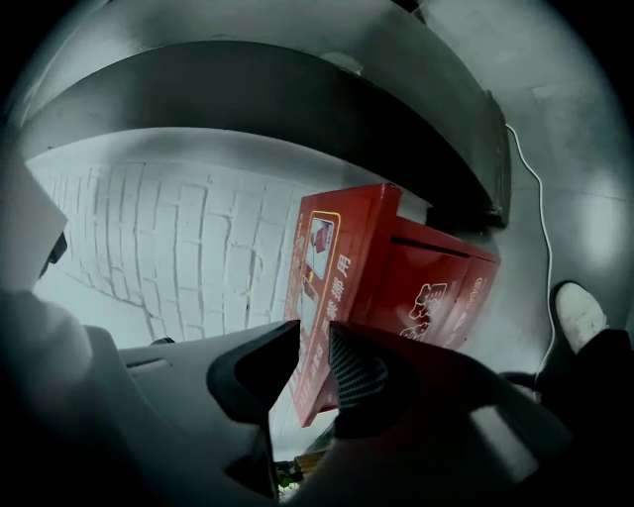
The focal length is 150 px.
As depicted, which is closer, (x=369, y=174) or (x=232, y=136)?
(x=232, y=136)

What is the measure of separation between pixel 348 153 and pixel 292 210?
0.176 m

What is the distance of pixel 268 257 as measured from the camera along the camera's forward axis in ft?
1.098

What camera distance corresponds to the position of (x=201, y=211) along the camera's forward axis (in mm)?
265

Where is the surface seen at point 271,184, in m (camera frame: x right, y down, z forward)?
(-0.093, -0.135, 0.293)

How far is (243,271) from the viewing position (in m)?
0.325

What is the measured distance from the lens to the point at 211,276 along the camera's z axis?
0.305m

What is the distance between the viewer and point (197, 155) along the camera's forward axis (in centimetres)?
23.1

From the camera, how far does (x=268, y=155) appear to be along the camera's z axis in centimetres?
27.2

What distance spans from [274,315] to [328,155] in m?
0.417

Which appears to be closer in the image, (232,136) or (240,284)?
(232,136)

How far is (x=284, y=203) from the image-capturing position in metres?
0.312

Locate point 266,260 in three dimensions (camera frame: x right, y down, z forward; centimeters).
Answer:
(-11.4, 2.8, 33.5)

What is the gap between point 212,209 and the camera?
272mm

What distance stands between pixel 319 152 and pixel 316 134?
42 millimetres

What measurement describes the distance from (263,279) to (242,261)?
0.214 feet

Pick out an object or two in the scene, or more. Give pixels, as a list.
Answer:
- red fire extinguisher box (416, 278)
- white brick wall (169, 249)
